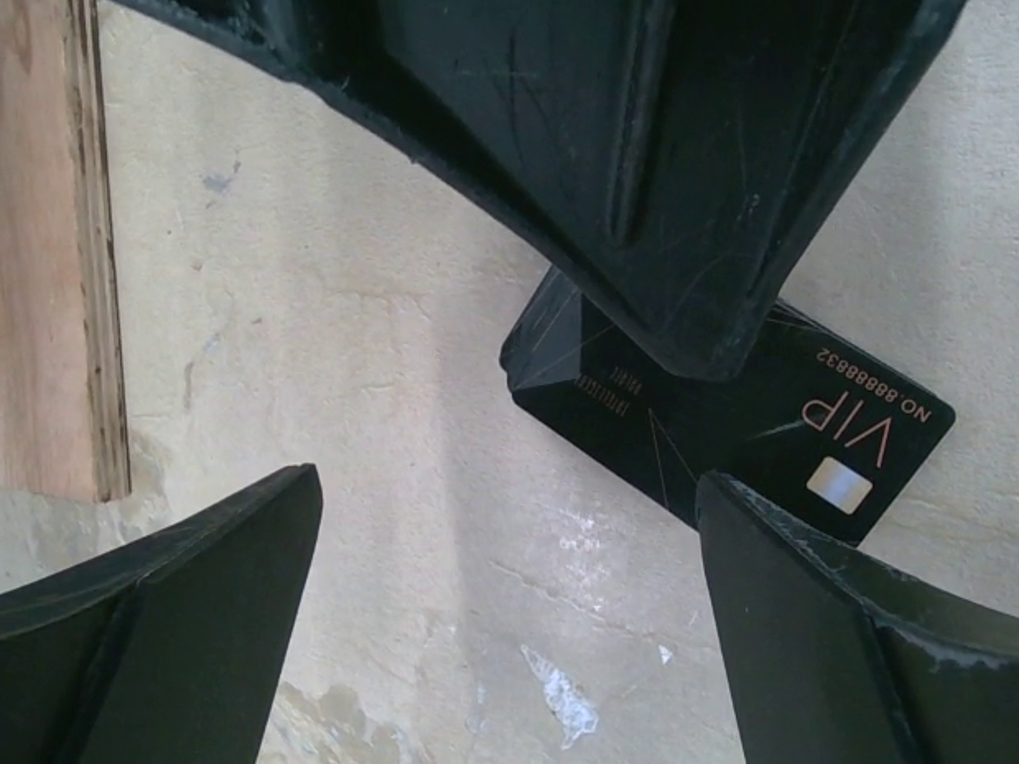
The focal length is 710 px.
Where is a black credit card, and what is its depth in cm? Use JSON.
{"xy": [822, 427], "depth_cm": 15.1}
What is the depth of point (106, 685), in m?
0.07
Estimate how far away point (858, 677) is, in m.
0.08
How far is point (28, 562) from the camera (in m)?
0.29
